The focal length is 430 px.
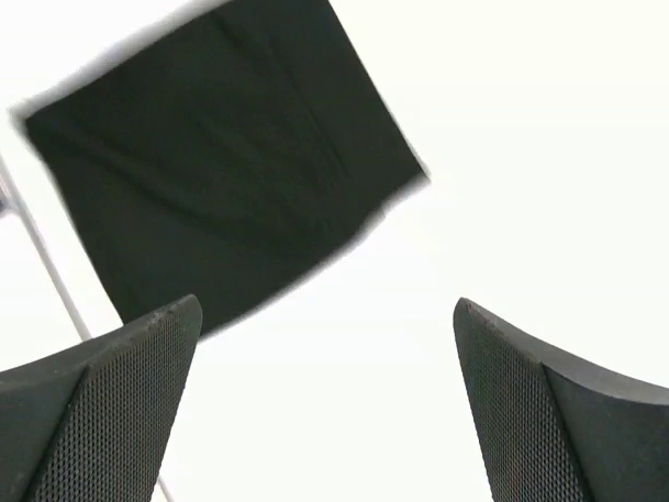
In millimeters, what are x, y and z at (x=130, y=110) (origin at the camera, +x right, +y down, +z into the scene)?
(-210, -145, 444)

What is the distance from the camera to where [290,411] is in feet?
1.419

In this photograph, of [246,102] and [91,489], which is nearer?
[91,489]

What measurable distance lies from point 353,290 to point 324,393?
0.107 metres

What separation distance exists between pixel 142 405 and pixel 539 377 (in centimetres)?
9.1

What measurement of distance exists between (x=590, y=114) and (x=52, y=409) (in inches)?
16.65

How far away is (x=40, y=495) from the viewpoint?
2.90 inches

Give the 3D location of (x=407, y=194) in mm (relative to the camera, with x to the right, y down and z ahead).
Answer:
(67, -52, 398)

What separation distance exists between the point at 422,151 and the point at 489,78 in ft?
0.281

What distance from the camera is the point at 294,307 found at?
1.393 feet

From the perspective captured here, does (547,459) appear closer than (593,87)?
Yes

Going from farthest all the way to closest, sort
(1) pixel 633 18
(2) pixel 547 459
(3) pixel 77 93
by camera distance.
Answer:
(3) pixel 77 93
(1) pixel 633 18
(2) pixel 547 459

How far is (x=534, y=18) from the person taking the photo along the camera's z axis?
1.210ft

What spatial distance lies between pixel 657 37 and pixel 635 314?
0.235 meters

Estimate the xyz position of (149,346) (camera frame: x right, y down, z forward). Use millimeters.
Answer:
(-47, 24, 111)

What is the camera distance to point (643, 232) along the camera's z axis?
1.191 ft

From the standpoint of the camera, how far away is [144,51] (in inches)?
17.27

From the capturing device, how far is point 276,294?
425 millimetres

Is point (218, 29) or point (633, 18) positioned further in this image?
point (218, 29)

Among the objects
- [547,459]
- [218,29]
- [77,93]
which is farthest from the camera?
[77,93]

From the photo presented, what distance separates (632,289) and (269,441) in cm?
37.0

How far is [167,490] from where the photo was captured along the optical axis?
18.27 inches

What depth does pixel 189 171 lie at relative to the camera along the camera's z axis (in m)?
0.432
